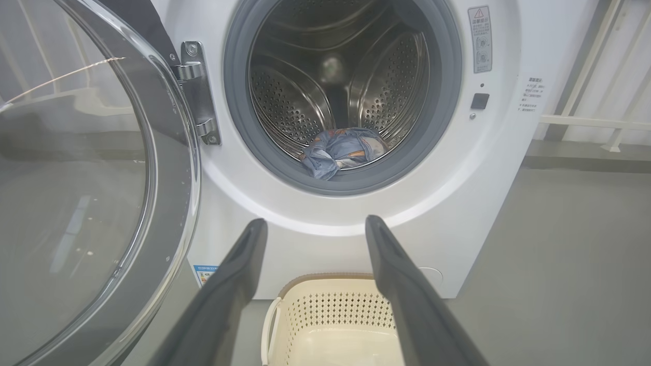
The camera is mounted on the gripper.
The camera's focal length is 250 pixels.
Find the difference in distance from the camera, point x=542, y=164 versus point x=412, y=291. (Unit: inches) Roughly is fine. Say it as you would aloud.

Forty-eight inches.

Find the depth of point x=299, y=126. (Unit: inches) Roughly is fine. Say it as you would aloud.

Twenty-nine inches.

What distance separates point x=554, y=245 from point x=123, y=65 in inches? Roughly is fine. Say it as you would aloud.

Forty-five inches.

